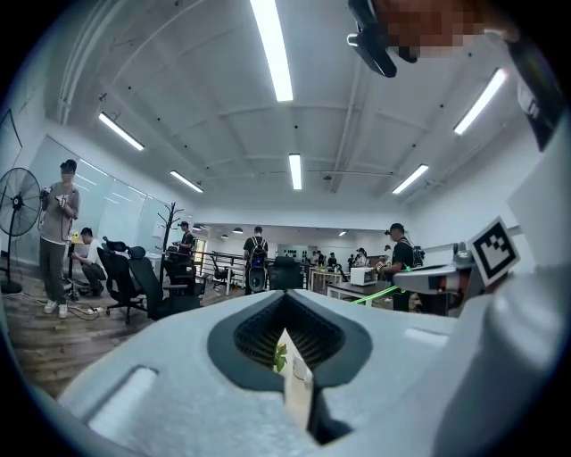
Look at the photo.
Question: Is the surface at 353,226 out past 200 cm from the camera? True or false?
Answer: true

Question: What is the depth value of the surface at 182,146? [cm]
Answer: Approximately 286.6 cm.

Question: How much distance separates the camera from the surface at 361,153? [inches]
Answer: It's roughly 107.2 in from the lens.

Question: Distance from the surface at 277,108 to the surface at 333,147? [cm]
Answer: Approximately 152.5 cm.

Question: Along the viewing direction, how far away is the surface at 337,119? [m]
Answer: Maybe 2.072 m.

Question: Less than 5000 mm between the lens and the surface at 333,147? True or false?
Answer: true

